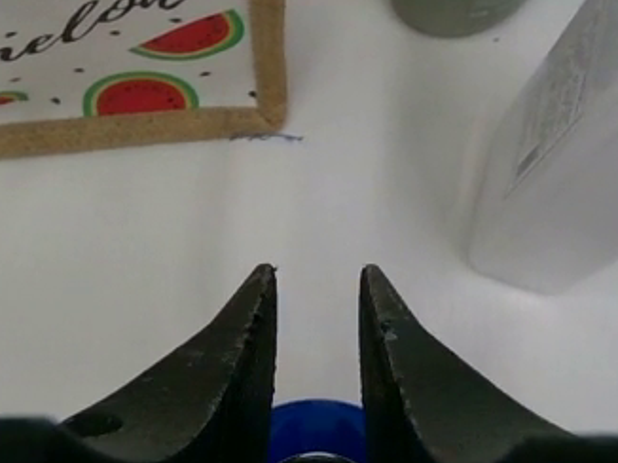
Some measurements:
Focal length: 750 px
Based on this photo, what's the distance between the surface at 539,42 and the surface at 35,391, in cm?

26.8 cm

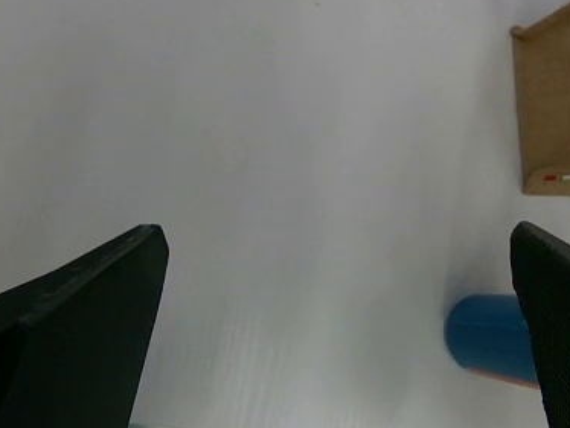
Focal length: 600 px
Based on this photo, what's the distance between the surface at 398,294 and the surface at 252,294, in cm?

10.3 cm

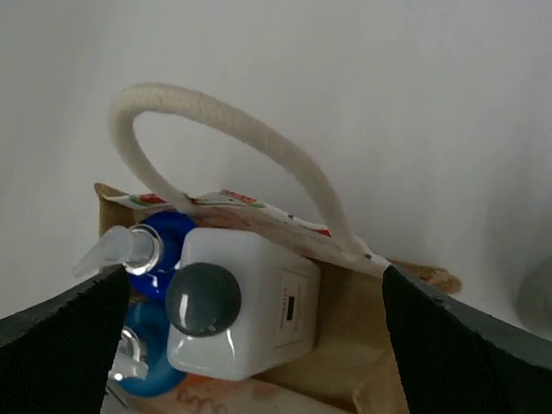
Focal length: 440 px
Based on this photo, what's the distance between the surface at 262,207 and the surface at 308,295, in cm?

11.5 cm

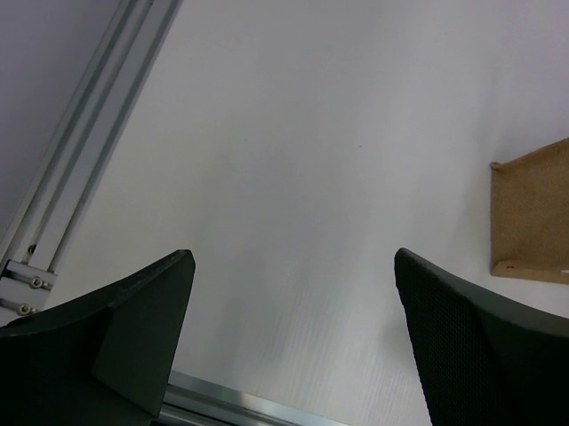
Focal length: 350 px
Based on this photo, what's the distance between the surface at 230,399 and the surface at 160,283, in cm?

29.2 cm

